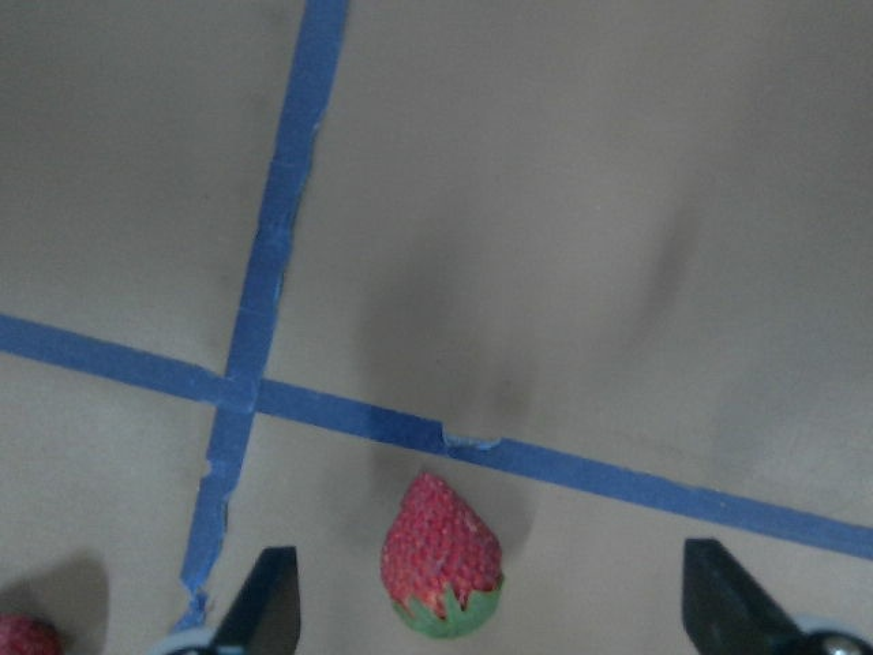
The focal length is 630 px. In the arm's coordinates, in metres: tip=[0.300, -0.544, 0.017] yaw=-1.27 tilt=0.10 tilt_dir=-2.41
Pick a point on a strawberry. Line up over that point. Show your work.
Strawberry: pixel (441, 551)
Going straight down, the gripper lands at: (486, 557)
Gap right in the picture ~ -0.012 m
Gap up in the picture ~ 0.007 m
Picture right, in the arm's axes = (cos(yaw), sin(yaw)) = (cos(-1.27), sin(-1.27)) = (0.296, -0.955)
Picture up, in the arm's axes = (-sin(yaw), cos(yaw)) = (0.955, 0.296)
Move = gap right * picture right + gap up * picture up = -0.012 * (0.296, -0.955) + 0.007 * (0.955, 0.296) = (0.003, 0.014) m
New position = tip + move = (0.300, -0.544) + (0.003, 0.014) = (0.303, -0.530) m
Length of the move = sqrt(0.003**2 + 0.014**2) = 0.014 m
Lined up before the move (within 0.02 m)? 0.014 < 0.02, so yes
